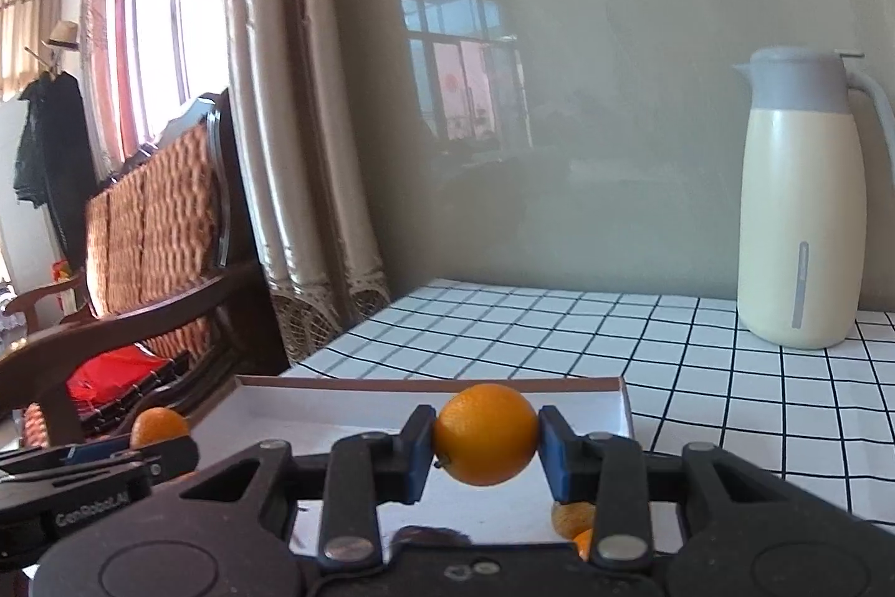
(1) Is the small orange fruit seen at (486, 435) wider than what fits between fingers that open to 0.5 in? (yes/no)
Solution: Yes.
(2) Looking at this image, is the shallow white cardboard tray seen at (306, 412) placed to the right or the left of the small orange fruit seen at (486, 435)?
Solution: Left.
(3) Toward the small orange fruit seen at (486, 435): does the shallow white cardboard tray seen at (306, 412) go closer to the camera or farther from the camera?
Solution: Closer.
